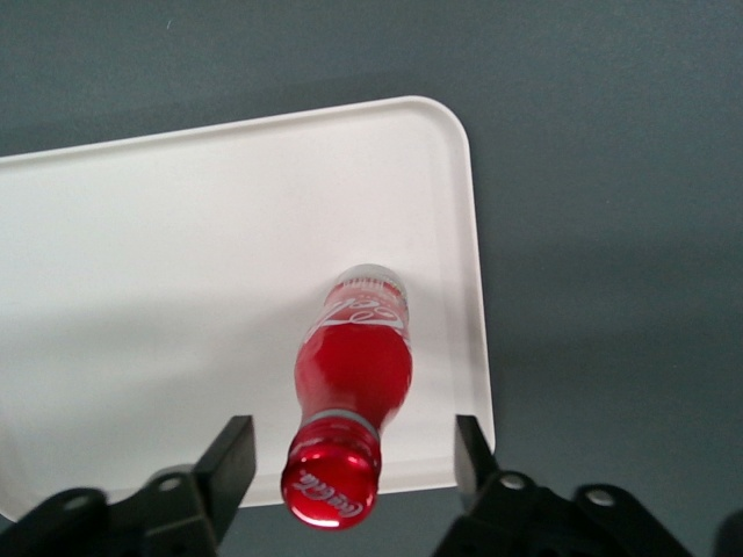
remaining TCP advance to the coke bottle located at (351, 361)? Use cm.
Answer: 1.5 cm
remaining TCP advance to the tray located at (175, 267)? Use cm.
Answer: 14.9 cm
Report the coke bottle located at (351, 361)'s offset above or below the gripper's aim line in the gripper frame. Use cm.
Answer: 2.1 cm up
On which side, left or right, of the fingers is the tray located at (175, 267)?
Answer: left
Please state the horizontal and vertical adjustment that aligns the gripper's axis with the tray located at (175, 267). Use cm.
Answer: 12.5 cm left / 4.2 cm up
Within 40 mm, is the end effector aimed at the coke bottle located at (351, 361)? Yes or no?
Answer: yes
